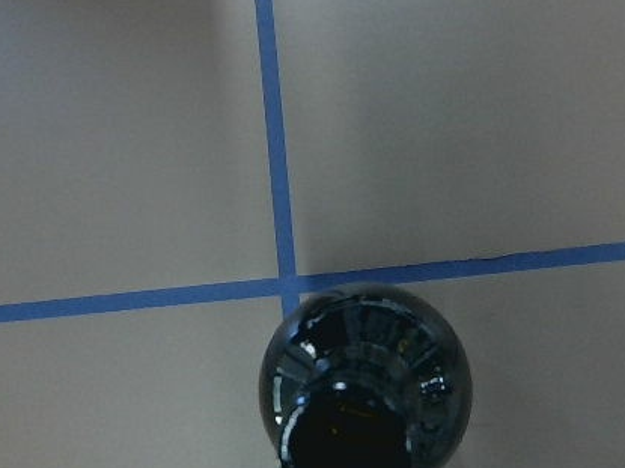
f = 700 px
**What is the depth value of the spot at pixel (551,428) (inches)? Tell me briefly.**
The spot at pixel (551,428) has a depth from the camera of 14.6 inches.

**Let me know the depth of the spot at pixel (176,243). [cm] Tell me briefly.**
In this image, the depth of the spot at pixel (176,243) is roughly 40.2 centimeters.

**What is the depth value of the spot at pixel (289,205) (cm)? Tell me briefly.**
The spot at pixel (289,205) has a depth from the camera of 39.8 centimeters.

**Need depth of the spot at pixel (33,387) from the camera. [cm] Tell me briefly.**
Seen from the camera, the spot at pixel (33,387) lies at a depth of 40.1 centimeters.

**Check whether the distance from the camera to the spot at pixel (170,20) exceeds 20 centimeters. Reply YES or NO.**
YES

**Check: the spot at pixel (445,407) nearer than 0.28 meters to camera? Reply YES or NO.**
YES

